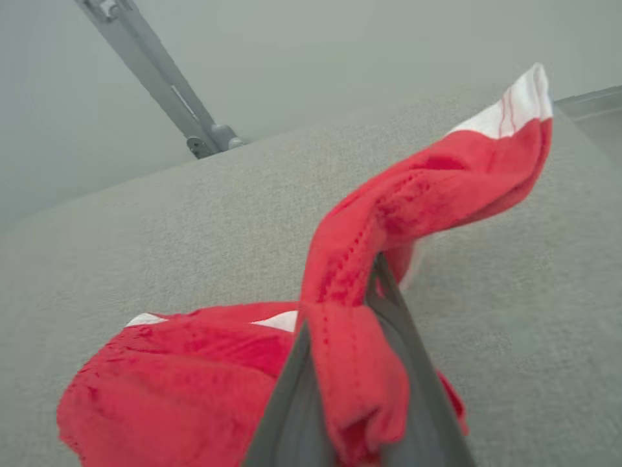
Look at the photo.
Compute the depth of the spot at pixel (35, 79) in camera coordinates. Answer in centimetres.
55.7cm
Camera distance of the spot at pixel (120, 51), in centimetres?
53.4cm
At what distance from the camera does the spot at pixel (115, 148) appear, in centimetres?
67.9cm
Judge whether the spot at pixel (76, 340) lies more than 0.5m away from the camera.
no
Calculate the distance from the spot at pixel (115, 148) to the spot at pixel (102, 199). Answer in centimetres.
33.8cm
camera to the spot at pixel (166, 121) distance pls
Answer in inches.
25.2in
